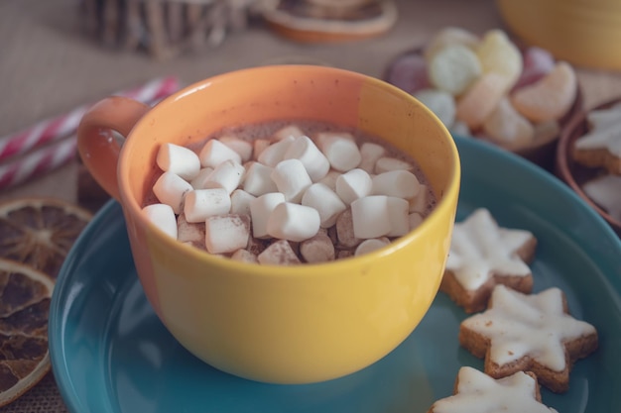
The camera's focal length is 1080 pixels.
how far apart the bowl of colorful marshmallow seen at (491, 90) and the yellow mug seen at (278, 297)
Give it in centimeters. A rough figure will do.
Somewhere around 23 centimeters.
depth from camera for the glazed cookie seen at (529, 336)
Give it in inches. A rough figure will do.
About 14 inches.
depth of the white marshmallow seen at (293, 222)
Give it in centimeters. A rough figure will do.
Its depth is about 33 centimeters.
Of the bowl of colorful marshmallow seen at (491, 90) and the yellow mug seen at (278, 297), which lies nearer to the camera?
The yellow mug is nearer the lens.
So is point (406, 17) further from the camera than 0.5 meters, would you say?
yes
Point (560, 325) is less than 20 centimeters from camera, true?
no
